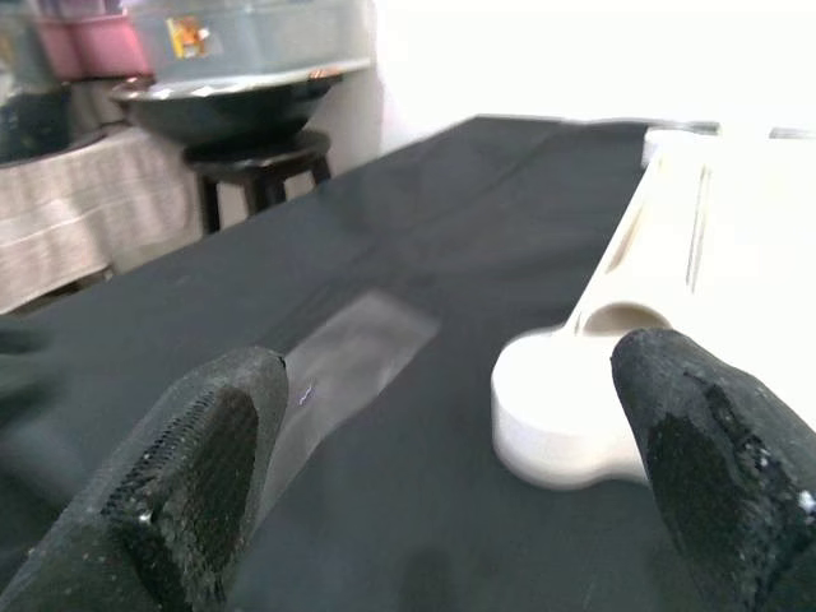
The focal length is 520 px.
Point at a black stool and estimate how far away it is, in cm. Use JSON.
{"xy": [259, 168], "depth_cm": 82.1}
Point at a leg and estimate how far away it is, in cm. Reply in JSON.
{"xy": [208, 188], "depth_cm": 90.6}
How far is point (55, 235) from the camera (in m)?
0.830
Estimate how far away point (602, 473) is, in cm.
19.8
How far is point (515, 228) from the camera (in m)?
0.432
